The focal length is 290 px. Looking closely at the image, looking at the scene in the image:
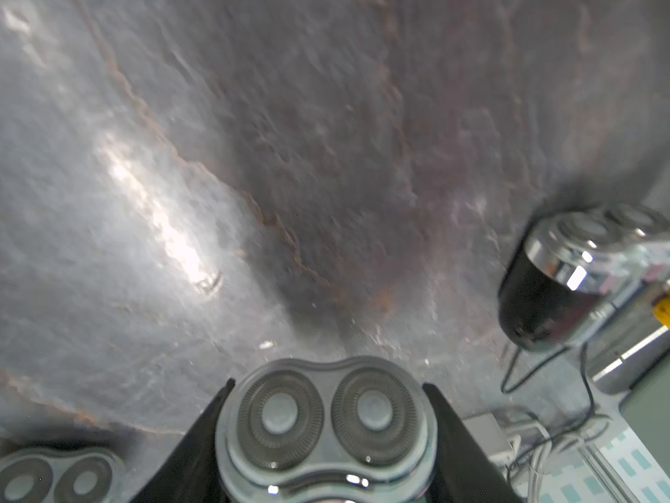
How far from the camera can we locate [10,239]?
7.7 centimetres

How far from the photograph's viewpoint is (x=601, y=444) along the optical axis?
64.1 cm

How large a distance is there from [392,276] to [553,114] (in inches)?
3.04

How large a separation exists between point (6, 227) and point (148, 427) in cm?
12.0

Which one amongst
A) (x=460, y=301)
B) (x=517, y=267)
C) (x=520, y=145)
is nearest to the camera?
(x=520, y=145)

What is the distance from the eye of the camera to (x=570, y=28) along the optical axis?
0.082 metres

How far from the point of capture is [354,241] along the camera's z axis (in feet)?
0.358

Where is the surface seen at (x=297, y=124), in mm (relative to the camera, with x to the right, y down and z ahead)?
(-10, -33, 78)

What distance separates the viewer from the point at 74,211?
0.251 ft

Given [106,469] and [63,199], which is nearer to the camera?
[63,199]

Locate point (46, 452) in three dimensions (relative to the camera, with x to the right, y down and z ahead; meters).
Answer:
(-0.135, 0.088, 0.132)

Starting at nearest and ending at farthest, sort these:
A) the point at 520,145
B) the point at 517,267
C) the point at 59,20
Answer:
the point at 59,20 < the point at 520,145 < the point at 517,267

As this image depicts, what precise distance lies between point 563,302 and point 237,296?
12.6 cm

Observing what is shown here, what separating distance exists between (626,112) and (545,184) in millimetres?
32

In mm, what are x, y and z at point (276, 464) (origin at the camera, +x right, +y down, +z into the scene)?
(-13, 44, 64)

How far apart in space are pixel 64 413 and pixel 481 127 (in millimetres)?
203

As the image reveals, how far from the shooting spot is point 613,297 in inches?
4.39

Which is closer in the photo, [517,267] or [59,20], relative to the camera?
[59,20]

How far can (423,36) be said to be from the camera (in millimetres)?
74

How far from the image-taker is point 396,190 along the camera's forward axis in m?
0.100

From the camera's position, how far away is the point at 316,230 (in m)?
0.102

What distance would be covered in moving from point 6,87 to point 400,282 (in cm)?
13.2
